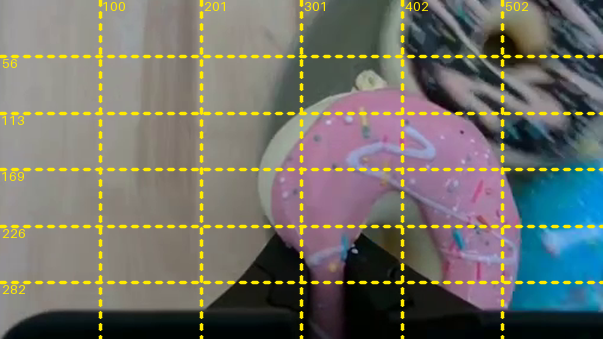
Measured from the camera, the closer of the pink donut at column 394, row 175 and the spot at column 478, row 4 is the pink donut at column 394, row 175.
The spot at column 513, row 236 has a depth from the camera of 100 millimeters.
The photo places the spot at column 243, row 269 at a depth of 157 millimeters.
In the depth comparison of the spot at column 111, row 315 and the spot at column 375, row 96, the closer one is the spot at column 111, row 315.
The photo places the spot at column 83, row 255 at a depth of 160 millimeters.
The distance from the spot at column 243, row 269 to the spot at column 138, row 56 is 104 millimeters.
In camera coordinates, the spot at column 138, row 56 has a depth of 168 millimeters.
